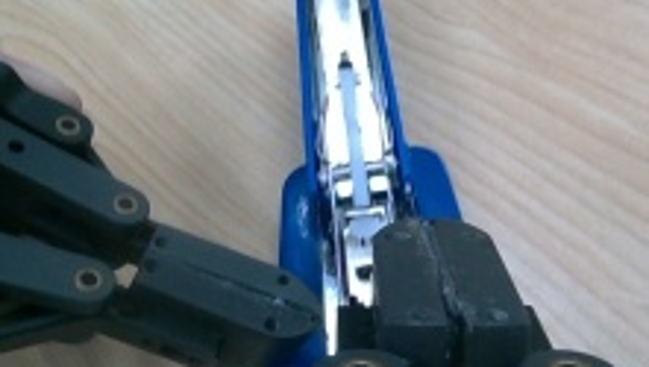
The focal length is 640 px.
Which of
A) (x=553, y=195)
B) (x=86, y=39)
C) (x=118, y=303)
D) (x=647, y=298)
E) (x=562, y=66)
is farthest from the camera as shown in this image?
(x=86, y=39)

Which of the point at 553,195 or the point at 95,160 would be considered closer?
the point at 95,160

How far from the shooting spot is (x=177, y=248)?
13.4cm

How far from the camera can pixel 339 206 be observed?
0.148 meters

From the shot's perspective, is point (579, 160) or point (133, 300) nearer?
point (133, 300)

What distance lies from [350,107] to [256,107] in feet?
0.214

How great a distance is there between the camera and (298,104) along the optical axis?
0.226 meters

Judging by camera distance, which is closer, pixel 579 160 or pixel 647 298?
pixel 647 298

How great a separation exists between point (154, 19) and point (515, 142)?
0.524ft

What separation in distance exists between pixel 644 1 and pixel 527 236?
0.116 metres

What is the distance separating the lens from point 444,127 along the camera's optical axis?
0.207 m

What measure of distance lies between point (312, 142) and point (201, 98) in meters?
0.082

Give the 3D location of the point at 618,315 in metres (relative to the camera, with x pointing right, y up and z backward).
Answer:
(0.075, -0.033, -0.154)

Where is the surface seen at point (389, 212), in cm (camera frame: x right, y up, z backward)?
(1.5, -0.7, -14.3)

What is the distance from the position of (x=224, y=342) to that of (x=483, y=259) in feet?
0.213

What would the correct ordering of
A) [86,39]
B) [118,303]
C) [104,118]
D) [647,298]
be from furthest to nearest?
1. [86,39]
2. [104,118]
3. [647,298]
4. [118,303]

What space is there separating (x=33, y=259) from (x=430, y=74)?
0.481 ft

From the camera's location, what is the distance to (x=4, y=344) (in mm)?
120

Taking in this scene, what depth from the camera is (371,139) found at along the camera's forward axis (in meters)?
0.163

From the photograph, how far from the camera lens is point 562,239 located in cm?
17.2

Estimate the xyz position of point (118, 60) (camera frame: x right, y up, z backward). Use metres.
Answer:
(-0.079, 0.047, -0.260)

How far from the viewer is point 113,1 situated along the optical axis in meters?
0.289

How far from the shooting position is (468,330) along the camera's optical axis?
0.074m
